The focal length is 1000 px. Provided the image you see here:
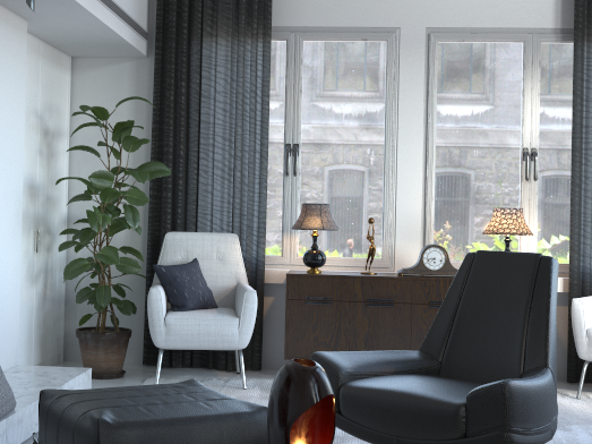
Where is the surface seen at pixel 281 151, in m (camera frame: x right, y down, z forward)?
(-0.09, -0.43, 6.14)

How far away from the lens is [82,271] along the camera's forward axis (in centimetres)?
537

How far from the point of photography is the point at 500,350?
3.73 m

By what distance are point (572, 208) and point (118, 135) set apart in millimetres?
2645

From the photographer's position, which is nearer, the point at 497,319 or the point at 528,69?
the point at 497,319

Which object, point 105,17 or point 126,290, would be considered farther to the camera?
point 126,290

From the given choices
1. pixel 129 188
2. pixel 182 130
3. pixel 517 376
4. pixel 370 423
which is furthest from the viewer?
pixel 182 130

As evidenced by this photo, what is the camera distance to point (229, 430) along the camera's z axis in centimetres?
290

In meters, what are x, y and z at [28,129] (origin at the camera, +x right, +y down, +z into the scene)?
(-1.46, -0.50, 5.41)

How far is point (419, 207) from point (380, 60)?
3.03 feet

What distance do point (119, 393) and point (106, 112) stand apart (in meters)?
2.68

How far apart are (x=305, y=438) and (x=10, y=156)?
9.75 feet

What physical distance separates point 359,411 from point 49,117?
3.11 metres

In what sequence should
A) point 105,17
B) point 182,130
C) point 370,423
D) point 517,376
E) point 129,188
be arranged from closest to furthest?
point 370,423 < point 517,376 < point 105,17 < point 129,188 < point 182,130

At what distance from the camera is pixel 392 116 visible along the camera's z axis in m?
6.07

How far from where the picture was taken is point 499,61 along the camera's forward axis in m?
6.07

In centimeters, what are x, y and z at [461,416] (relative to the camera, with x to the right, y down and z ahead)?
(52, 61, 319)

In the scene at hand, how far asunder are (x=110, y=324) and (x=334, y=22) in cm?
231

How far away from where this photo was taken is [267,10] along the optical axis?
5974 mm

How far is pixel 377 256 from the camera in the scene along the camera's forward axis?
6110mm

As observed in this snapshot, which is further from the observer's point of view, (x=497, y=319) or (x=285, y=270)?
(x=285, y=270)

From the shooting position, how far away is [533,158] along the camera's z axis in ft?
19.6

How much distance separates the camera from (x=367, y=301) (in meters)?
5.98
